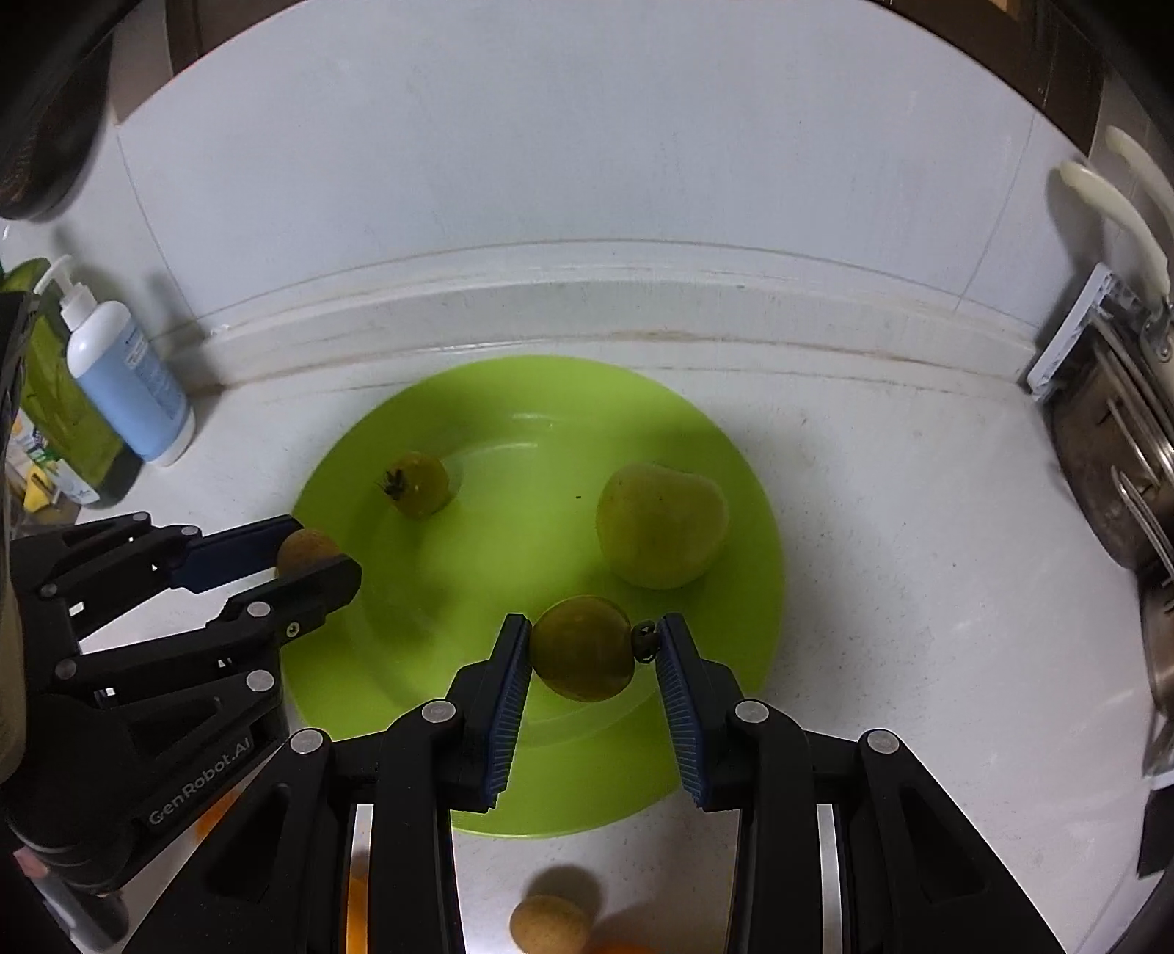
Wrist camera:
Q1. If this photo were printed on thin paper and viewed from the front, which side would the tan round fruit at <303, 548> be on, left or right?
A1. left

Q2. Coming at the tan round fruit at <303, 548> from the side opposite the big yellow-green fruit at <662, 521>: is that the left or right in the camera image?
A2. left

